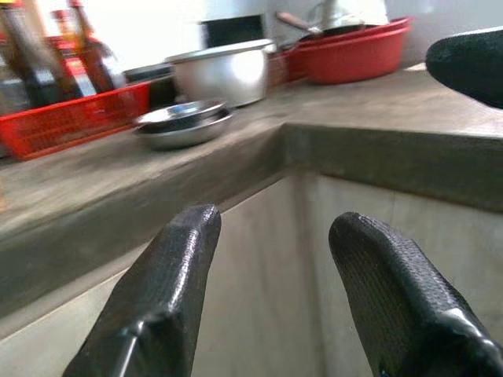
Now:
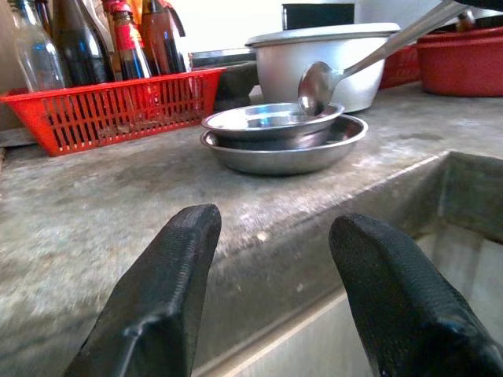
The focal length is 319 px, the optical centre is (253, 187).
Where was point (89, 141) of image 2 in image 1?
[52, 147]
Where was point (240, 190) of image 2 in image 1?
[153, 158]
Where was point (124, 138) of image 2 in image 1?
[79, 142]
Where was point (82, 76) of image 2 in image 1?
[41, 99]
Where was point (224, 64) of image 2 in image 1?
[156, 76]
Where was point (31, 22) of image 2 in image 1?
out of view
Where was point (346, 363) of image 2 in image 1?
[239, 261]
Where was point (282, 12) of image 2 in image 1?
[202, 29]
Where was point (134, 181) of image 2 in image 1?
[88, 164]
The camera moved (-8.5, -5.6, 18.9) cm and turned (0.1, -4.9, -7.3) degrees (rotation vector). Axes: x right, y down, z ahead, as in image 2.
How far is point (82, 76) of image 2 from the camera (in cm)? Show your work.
Same point in image 1: (41, 99)
Lens distortion: small
Without the rotation = (41, 99) rotated by (-0.1, 4.9, 7.3) degrees = (90, 81)
Disparity in x = 90 - 82 = 8 px, too small to triangulate
Depth ≈ 44.4 cm
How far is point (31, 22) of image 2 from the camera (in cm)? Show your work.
Same point in image 1: out of view, so can't triangulate
Depth ≈ 39.4 cm
